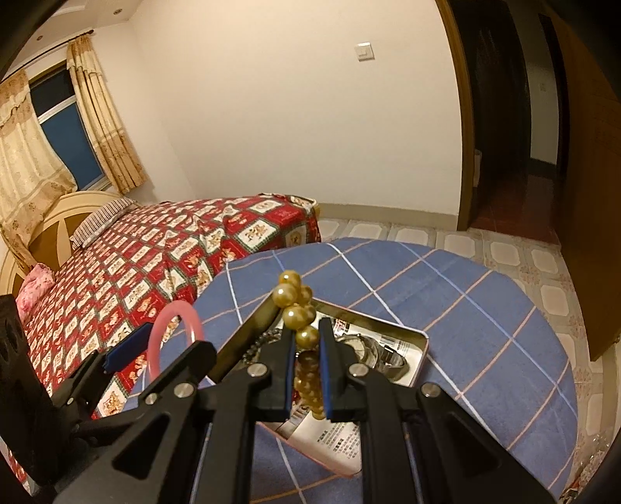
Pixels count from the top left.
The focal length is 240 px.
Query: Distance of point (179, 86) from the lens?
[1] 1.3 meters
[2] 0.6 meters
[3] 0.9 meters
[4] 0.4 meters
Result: [1] 1.3 meters
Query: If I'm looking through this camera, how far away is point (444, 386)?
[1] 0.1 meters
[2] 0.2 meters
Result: [2] 0.2 meters
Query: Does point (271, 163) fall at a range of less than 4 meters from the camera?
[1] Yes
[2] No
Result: [1] Yes
